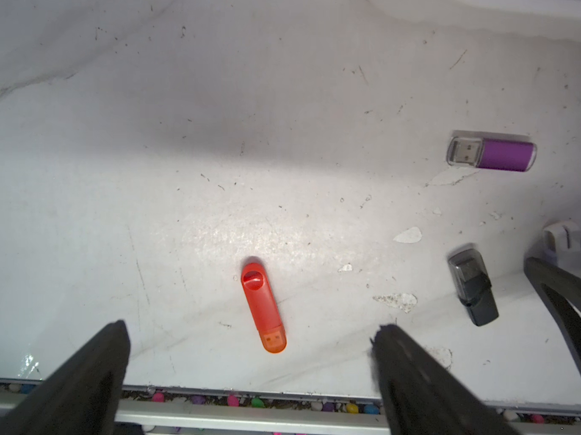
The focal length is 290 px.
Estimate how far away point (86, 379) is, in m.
0.072
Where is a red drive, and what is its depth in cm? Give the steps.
Location: (263, 306)
Opposite edges: (247, 258), (278, 352)
Apparent size = √((278 − 247)² + (352 − 258)²) = 99 px
Actual size ≈ 6.8 cm
Distance = focal length × actual size ÷ apparent size = 290 × 6.8 ÷ 99 = 19.9 cm
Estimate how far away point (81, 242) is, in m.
0.185
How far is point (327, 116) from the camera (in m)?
0.171
